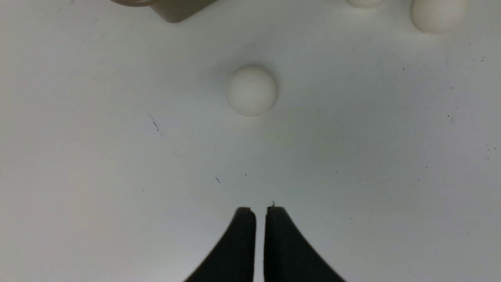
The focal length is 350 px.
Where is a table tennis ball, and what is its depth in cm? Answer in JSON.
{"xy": [251, 95], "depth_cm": 28.7}
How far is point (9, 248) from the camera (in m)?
0.278
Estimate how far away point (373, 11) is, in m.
0.320
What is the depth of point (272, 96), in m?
0.293
